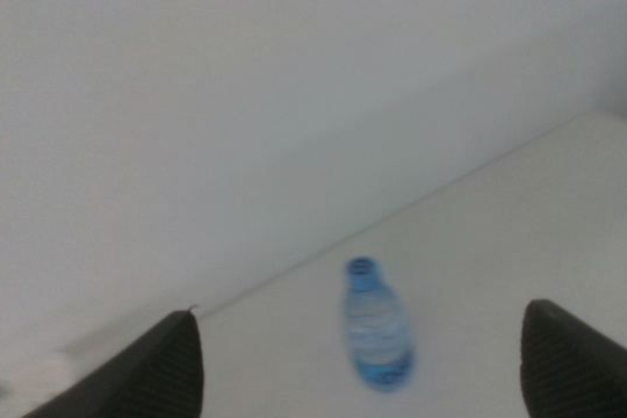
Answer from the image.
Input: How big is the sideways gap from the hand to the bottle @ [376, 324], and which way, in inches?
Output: Right by 1.0 in
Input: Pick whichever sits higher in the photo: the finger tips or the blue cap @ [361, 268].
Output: The blue cap @ [361, 268]
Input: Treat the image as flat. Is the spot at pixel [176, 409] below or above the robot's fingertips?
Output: Below
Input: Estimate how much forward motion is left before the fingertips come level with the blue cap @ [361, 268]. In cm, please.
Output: 31.6 cm
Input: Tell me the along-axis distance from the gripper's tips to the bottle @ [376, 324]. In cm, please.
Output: 31.9 cm
